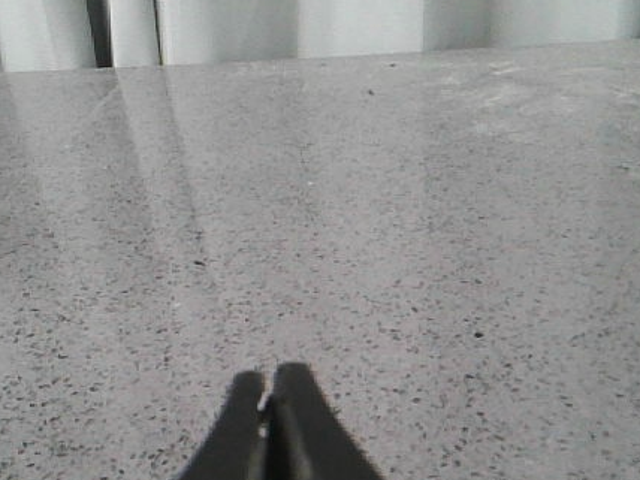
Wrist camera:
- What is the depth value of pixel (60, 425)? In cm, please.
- 24 centimetres
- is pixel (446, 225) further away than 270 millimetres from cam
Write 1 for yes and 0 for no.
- 1
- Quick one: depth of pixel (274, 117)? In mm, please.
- 506 millimetres
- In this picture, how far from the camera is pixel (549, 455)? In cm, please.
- 22 centimetres
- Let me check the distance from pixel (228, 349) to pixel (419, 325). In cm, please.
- 7 centimetres
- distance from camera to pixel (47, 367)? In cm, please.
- 26 centimetres
